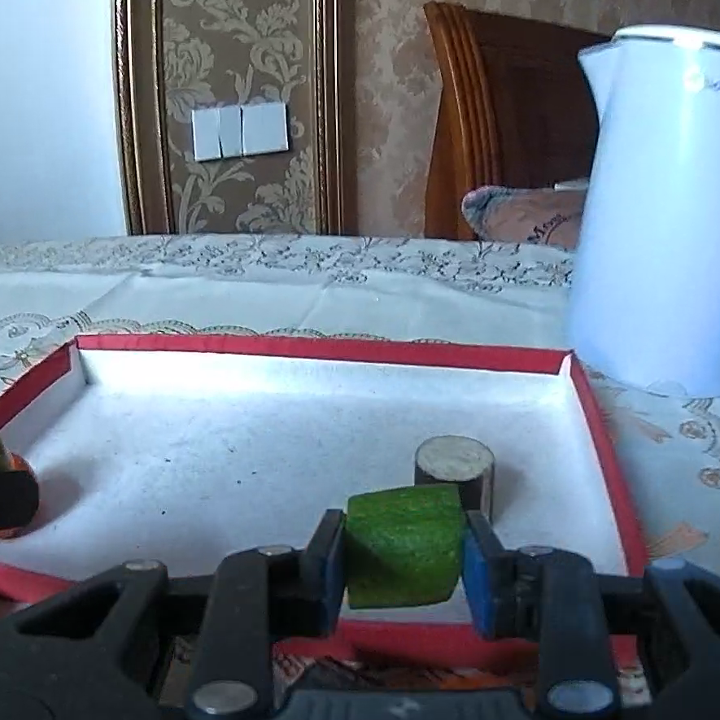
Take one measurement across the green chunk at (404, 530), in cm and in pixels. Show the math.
Physical size ~ 2.8 cm
Edges: (403, 488), (407, 606)
Apparent size = sqrt((407 - 403)**2 + (606 - 488)**2) = 118 px
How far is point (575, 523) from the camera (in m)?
0.265
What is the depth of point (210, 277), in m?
0.556
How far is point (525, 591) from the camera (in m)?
0.097
